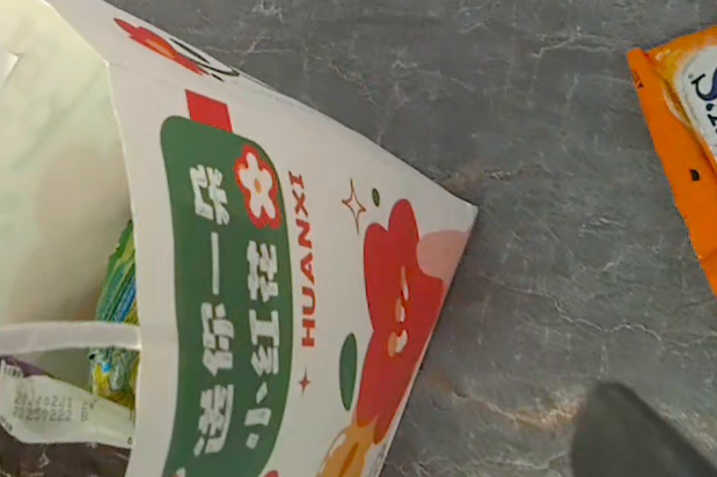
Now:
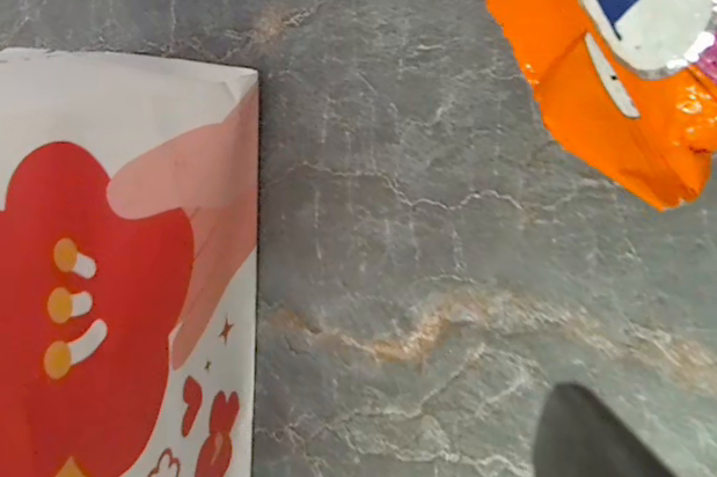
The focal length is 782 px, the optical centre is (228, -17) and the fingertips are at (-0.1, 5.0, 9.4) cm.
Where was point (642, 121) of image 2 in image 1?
out of view
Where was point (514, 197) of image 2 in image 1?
[657, 332]
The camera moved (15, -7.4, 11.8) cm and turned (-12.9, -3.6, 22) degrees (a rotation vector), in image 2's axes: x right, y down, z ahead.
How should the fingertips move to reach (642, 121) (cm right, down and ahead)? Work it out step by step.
In image 1: out of view, so can't triangulate
Estimated depth ≈ 17.6 cm
Right of the camera ≈ 9.3 cm
Down from the camera ≈ 2.9 cm
Offset = (right, down, depth) - fingertips = (9.3, 2.9, 17.6) - (-0.1, 5.0, 9.4) = (9.4, -2.1, 8.2) cm
Would closing now pinch that exact spot? no
